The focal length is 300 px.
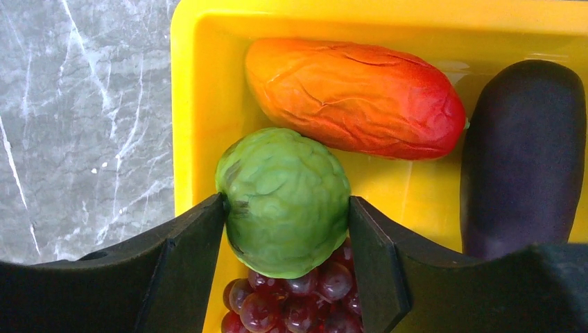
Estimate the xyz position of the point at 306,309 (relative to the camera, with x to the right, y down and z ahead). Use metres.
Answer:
(0.004, 0.075, 0.157)

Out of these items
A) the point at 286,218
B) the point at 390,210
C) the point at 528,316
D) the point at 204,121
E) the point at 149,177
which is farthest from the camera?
the point at 149,177

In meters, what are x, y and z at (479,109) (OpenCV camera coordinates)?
(0.091, -0.028, 0.151)

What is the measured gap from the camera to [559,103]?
0.432 feet

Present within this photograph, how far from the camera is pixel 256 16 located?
0.403ft

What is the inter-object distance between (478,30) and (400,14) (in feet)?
0.10

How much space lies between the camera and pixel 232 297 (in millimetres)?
96

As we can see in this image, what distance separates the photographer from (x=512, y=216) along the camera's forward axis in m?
0.15

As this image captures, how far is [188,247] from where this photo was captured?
0.271 feet

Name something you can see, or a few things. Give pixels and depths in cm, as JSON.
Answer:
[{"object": "purple grapes", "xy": [305, 298], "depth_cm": 15.9}, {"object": "yellow tray", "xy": [191, 104], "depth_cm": 13.4}]

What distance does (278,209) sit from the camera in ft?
0.38

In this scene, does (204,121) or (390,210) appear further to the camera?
(390,210)

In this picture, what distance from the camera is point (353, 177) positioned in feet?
0.63

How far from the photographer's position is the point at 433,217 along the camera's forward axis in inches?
7.54

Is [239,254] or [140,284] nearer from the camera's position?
[140,284]

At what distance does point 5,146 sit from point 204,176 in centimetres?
19.4

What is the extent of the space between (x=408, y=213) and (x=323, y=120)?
0.309 feet

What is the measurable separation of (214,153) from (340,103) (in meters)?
0.07
